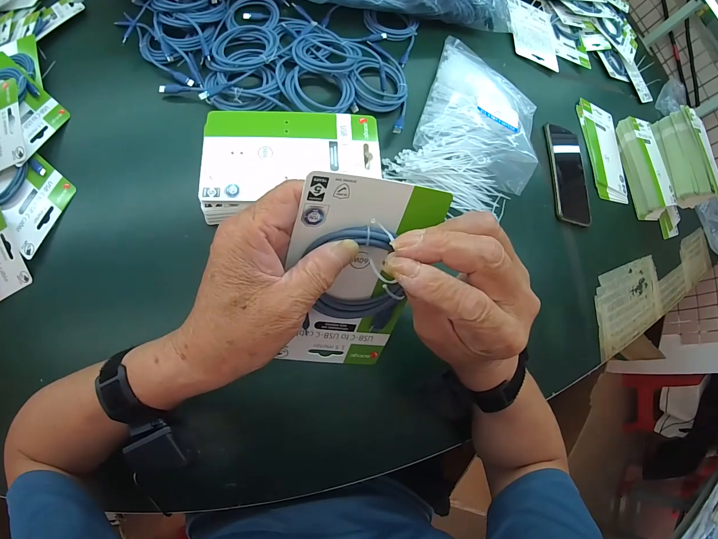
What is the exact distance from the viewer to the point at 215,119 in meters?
0.313

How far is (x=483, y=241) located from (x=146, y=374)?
0.216 meters

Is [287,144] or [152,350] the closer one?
[152,350]

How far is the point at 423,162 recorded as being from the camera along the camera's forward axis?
0.382 meters

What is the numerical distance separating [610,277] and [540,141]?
0.804 ft

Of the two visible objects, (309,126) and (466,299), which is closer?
(466,299)

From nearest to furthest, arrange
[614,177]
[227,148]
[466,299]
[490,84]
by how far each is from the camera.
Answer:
[466,299], [227,148], [490,84], [614,177]

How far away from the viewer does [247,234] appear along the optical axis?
187 mm

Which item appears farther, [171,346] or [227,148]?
[227,148]

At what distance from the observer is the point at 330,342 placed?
299mm

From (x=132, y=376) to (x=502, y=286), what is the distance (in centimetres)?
23.3

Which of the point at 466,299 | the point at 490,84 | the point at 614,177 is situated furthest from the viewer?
the point at 614,177

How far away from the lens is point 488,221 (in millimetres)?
194

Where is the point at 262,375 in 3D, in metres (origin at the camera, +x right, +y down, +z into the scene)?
(-0.088, 0.098, 0.309)

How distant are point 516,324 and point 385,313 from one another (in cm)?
11.8

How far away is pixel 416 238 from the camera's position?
0.635 ft

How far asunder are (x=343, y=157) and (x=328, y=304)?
0.163m

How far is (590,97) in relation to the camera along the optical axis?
0.533 meters

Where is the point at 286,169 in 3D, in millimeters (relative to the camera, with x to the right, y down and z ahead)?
(-69, -95, 326)

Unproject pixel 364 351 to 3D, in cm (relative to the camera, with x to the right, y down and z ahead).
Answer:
(0.5, 7.3, 31.2)

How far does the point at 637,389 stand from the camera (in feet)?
4.371

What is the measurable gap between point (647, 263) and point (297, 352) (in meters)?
0.640

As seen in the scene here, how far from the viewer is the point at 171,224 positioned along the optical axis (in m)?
0.304
